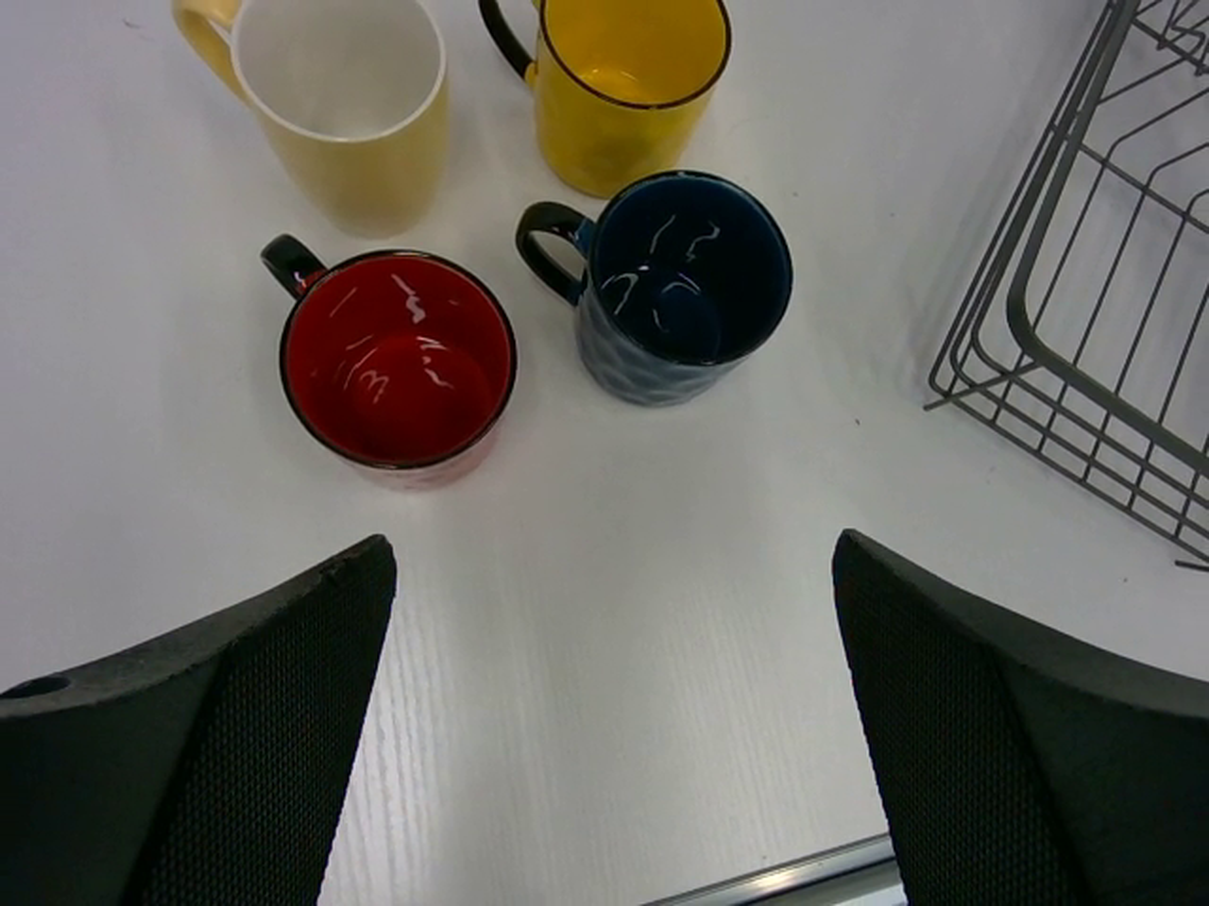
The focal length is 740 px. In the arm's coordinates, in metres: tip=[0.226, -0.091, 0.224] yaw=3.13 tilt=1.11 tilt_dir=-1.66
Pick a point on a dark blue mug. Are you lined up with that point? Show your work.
Dark blue mug: pixel (682, 291)
Where the gripper would land if lowered vertically: (536, 594)
Offset right in the picture: about 0.070 m
Offset up in the picture: about 0.154 m
Picture right, in the arm's axes = (cos(yaw), sin(yaw)) = (cos(3.13), sin(3.13)) = (-1.000, 0.012)
Picture up, in the arm's axes = (-sin(yaw), cos(yaw)) = (-0.012, -1.000)
Move = offset right * picture right + offset up * picture up = 0.070 * (-1.000, 0.012) + 0.154 * (-0.012, -1.000) = (-0.072, -0.153) m
New position = tip + move = (0.226, -0.091) + (-0.072, -0.153) = (0.154, -0.244) m
Length of the move = sqrt((-0.072)^2 + (-0.153)^2) = 0.169 m
Lined up (within 0.02 m)? 0.169 >= 0.02, so no
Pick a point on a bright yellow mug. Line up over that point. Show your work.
Bright yellow mug: pixel (624, 76)
Where the gripper would land if lowered vertically: (536, 594)
Offset right in the picture: about 0.040 m
Offset up in the picture: about 0.277 m
Picture right, in the arm's axes = (cos(yaw), sin(yaw)) = (cos(3.13), sin(3.13)) = (-1.000, 0.012)
Picture up, in the arm's axes = (-sin(yaw), cos(yaw)) = (-0.012, -1.000)
Move = offset right * picture right + offset up * picture up = 0.040 * (-1.000, 0.012) + 0.277 * (-0.012, -1.000) = (-0.043, -0.277) m
New position = tip + move = (0.226, -0.091) + (-0.043, -0.277) = (0.183, -0.368) m
Length of the move = sqrt((-0.043)^2 + (-0.277)^2) = 0.280 m
Already lined up (within 0.02 m)? 0.280 >= 0.02, so no
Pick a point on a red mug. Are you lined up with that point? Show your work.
Red mug: pixel (397, 340)
Where the gripper would land if lowered vertically: (536, 594)
Offset right in the picture: about -0.070 m
Offset up in the picture: about 0.119 m
Picture right, in the arm's axes = (cos(yaw), sin(yaw)) = (cos(3.13), sin(3.13)) = (-1.000, 0.012)
Picture up, in the arm's axes = (-sin(yaw), cos(yaw)) = (-0.012, -1.000)
Move = offset right * picture right + offset up * picture up = -0.070 * (-1.000, 0.012) + 0.119 * (-0.012, -1.000) = (0.069, -0.120) m
New position = tip + move = (0.226, -0.091) + (0.069, -0.120) = (0.295, -0.211) m
Length of the move = sqrt(0.069^2 + (-0.120)^2) = 0.138 m
Lined up (within 0.02 m)? 0.138 >= 0.02, so no
